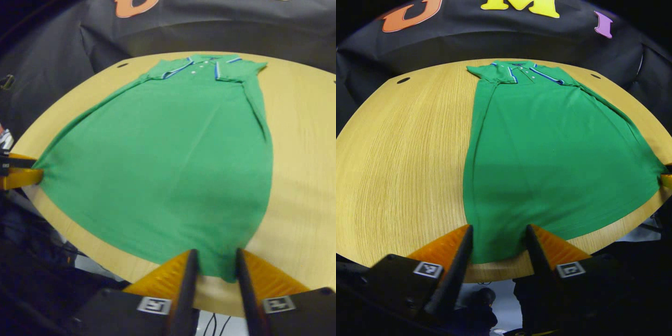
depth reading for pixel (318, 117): 19.5 centimetres
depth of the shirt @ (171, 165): 19.9 centimetres
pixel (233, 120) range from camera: 22.6 centimetres
